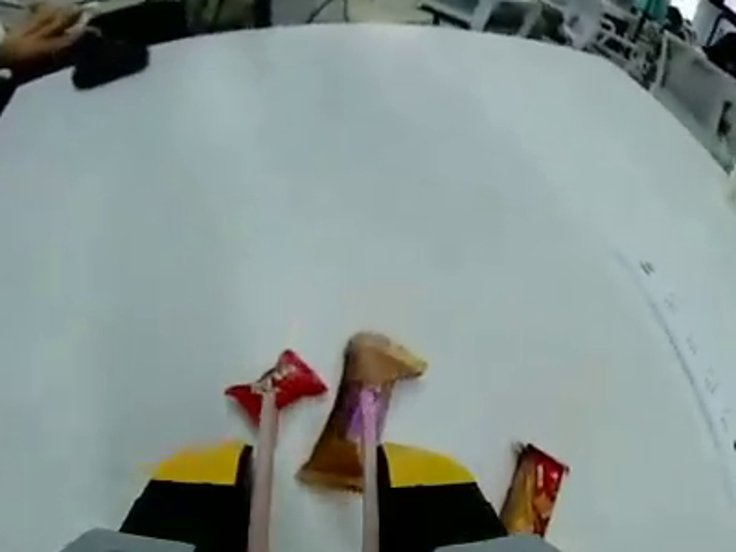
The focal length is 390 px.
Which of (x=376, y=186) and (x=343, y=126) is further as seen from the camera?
(x=343, y=126)

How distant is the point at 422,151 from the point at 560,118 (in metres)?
0.245

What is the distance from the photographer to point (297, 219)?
0.256 m

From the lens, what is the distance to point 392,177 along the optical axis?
0.296 m

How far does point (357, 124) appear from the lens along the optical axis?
332 millimetres

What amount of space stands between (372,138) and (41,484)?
34.5 centimetres

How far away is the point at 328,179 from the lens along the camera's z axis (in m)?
0.283

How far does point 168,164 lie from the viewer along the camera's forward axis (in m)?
0.269

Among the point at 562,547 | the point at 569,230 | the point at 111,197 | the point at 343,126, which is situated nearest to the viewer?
the point at 562,547

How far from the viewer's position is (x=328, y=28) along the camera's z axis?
0.474 metres

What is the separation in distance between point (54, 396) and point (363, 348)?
0.571 feet

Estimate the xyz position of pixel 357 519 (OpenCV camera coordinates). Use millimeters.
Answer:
(-1, 115, 160)

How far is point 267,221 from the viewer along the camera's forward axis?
0.822 feet

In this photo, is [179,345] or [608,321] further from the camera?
[608,321]

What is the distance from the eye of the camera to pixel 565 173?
352 mm

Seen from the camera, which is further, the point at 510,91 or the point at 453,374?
the point at 510,91

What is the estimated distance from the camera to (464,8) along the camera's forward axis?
1.443 meters

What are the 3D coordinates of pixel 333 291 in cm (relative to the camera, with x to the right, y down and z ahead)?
(-2.0, 0.9, 22.9)

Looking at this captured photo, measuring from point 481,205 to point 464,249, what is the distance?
2.07 inches

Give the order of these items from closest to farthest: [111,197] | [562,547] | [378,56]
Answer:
1. [562,547]
2. [111,197]
3. [378,56]

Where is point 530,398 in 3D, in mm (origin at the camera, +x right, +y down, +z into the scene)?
(98, 72, 211)

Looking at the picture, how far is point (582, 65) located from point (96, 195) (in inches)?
32.57

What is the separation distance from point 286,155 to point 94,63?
0.957ft
